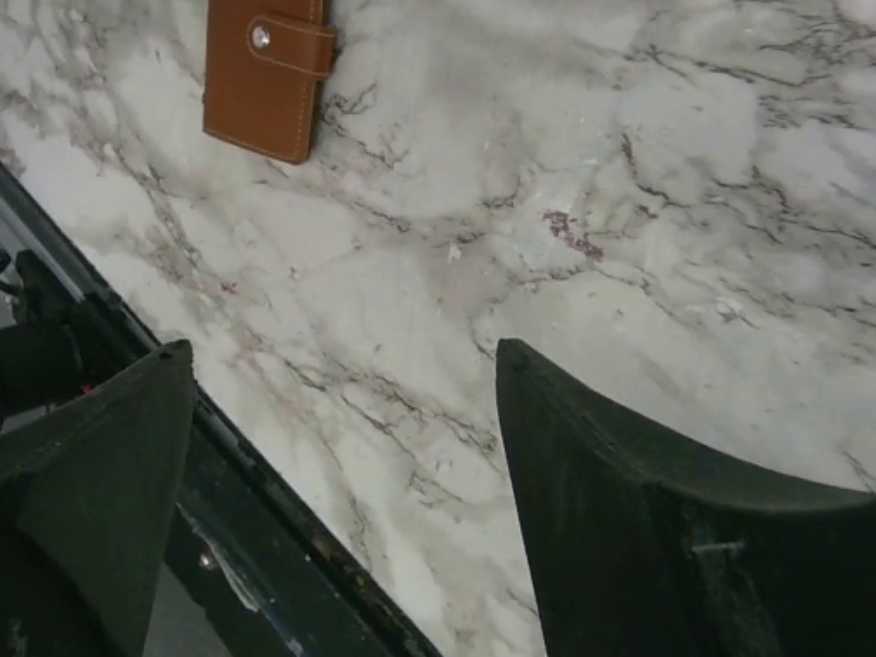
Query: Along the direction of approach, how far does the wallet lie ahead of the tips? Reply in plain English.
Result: The remaining forward travel before the fingers are even with the wallet is 7.1in.
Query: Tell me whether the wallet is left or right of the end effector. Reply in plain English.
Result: To line up with the wallet, the gripper must shift left.
